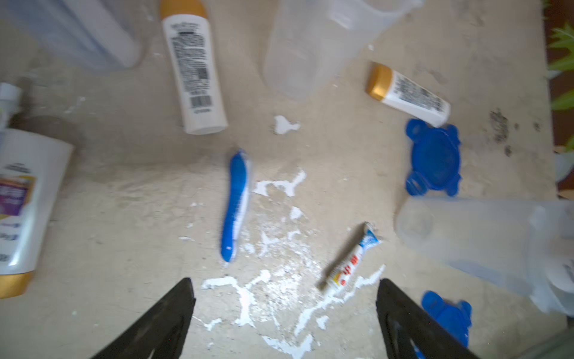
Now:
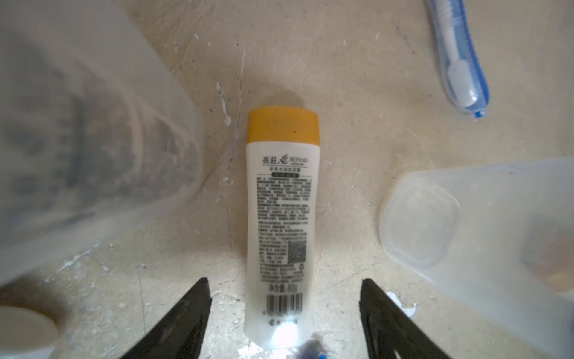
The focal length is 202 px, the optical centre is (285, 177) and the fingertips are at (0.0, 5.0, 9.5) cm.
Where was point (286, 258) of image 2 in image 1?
[196, 76]
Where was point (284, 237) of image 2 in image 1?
[192, 66]
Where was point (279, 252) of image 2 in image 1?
[192, 73]
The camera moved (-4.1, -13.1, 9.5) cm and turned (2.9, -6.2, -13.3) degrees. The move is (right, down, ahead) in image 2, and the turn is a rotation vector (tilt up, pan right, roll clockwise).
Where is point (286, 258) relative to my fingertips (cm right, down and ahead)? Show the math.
In image 1: (196, 76)
Lens distortion: small, but non-square pixels can throw off triangulation
Depth by eye ≈ 10.3 cm
Right of the camera ≈ 0.1 cm
Down from the camera ≈ 3.9 cm
From the fingertips = (right, down, depth) - fingertips = (0.1, 3.9, 10.3) - (0.0, 5.0, 9.5) = (0.1, -1.1, 0.8) cm
If I closed now, would that point be between the fingertips? maybe
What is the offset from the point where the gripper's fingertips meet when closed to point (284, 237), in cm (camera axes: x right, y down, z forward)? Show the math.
In image 1: (192, 66)
Lens distortion: small, but non-square pixels can throw off triangulation
Depth by eye ≈ 10.4 cm
Right of the camera ≈ 0.0 cm
Down from the camera ≈ 2.9 cm
From the fingertips = (right, down, depth) - fingertips = (0.0, 2.9, 10.4) - (0.0, 5.0, 9.5) = (0.0, -2.1, 0.9) cm
If I closed now, would that point be between the fingertips? no
